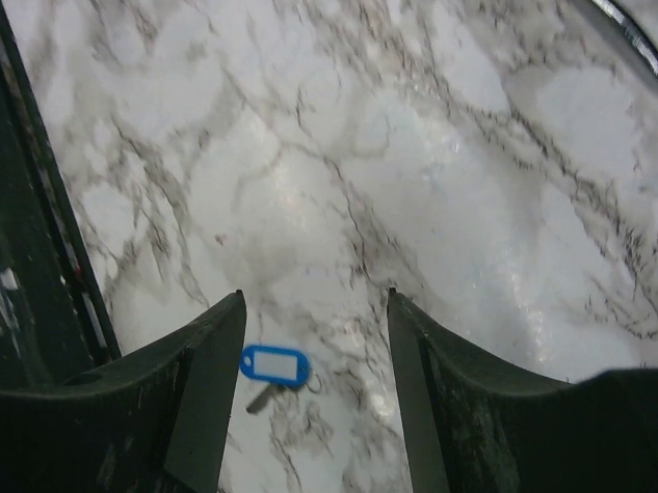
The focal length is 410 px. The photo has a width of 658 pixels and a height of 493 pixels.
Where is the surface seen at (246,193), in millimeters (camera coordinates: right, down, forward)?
(-54, -35, 268)

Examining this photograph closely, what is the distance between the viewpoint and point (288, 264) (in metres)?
0.260

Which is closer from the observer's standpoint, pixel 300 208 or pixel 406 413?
pixel 406 413

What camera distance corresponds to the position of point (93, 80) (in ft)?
0.995

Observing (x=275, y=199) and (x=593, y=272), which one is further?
(x=275, y=199)

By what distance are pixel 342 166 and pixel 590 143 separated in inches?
5.34

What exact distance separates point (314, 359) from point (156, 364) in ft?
0.582

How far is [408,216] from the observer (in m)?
0.239

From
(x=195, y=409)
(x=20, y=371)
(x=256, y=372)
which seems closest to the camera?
(x=195, y=409)

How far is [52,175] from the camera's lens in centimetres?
31.6

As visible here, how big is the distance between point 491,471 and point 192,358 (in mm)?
66

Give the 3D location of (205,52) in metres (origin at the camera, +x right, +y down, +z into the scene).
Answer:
(-0.084, -0.132, 0.277)

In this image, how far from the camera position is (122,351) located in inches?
11.62

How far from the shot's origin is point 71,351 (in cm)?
31.0

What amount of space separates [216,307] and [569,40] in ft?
0.742

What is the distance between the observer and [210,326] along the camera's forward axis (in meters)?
0.112

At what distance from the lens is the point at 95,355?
30.6 centimetres
